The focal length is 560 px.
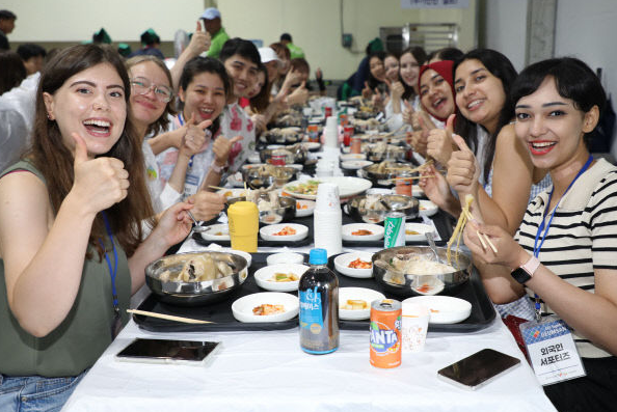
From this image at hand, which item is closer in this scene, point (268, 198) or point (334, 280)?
point (334, 280)

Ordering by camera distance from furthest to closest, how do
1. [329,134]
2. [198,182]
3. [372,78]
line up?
[372,78] > [329,134] > [198,182]

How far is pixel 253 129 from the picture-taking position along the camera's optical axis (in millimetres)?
4745

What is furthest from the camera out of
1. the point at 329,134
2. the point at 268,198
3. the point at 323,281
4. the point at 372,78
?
the point at 372,78

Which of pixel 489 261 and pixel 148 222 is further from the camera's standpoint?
pixel 148 222

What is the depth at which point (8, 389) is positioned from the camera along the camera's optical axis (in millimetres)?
1412

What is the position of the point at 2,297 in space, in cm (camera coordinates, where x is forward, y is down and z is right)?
(142, 22, -75)

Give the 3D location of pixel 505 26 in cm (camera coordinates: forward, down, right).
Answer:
(682, -224, 246)

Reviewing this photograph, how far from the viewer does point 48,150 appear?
1478 millimetres

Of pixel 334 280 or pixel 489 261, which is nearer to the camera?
pixel 334 280

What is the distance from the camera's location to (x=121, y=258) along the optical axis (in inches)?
64.3

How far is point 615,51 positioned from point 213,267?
3831 millimetres

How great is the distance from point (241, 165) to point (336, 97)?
22.8 feet

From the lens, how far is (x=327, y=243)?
6.06ft

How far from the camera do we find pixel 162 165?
3221mm

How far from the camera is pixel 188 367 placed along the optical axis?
1219mm

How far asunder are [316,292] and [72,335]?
67 cm

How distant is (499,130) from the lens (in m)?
2.21

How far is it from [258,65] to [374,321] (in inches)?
132

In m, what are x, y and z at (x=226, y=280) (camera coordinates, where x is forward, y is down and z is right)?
(1.51, 0.20, -0.22)

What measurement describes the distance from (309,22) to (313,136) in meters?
6.31

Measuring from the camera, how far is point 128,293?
5.40 ft

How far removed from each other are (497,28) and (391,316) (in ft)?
23.1
